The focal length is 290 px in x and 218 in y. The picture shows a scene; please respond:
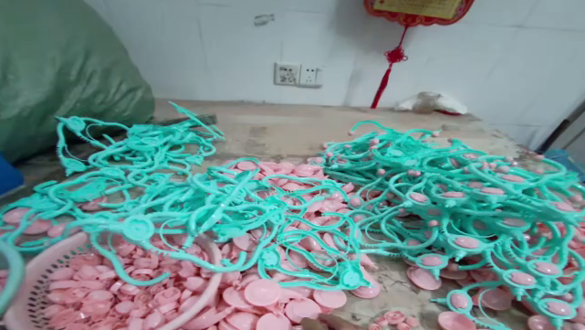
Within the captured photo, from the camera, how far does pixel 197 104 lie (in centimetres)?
119.9

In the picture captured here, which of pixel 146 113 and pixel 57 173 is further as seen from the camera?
pixel 146 113

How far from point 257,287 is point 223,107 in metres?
0.980

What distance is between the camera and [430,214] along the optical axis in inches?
17.15

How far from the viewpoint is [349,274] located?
370 millimetres

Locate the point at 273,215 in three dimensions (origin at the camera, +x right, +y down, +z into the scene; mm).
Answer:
(-29, 101, 427)

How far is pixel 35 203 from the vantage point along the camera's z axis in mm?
509

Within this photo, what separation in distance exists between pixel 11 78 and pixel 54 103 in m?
0.074

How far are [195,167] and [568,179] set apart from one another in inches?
27.63

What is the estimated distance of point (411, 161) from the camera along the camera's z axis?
55.6 centimetres

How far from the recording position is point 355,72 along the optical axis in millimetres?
1149

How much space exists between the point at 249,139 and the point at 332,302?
660 millimetres

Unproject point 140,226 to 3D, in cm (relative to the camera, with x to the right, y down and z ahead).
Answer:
(-16.8, 8.8, 30.4)

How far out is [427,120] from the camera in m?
1.150

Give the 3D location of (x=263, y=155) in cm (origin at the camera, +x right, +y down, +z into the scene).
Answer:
(-7.4, -2.8, 78.0)

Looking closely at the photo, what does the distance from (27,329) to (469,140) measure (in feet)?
3.824

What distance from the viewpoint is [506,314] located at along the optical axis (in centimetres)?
34.8

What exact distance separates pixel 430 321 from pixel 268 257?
9.85 inches

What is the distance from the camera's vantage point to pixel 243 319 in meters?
0.298
